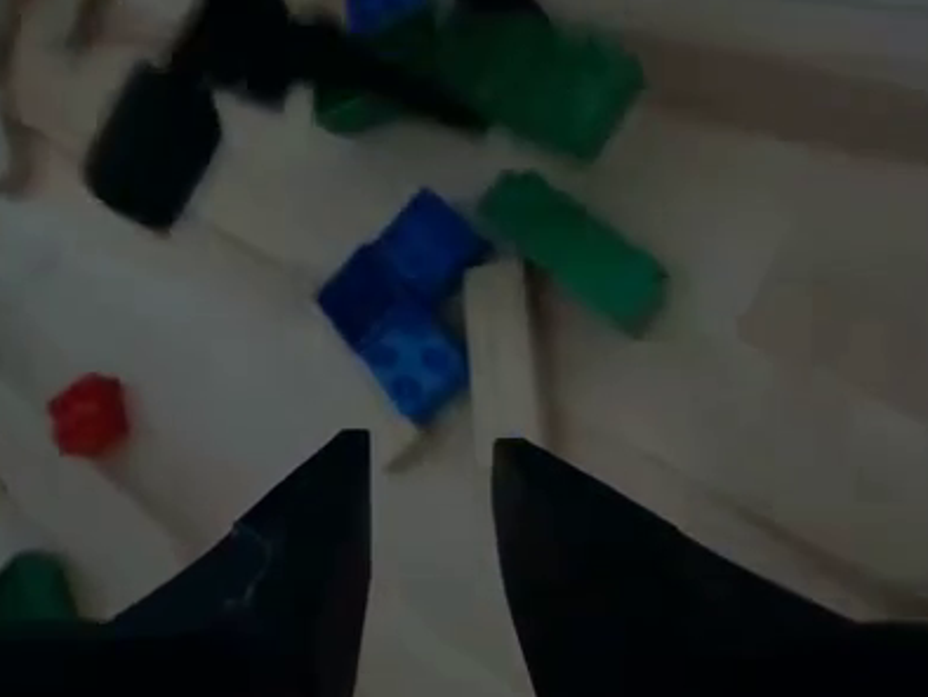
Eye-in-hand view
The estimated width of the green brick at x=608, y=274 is 2.3 cm.
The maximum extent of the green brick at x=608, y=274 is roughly 6.9 cm.
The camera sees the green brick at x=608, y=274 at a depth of 24.1 cm.
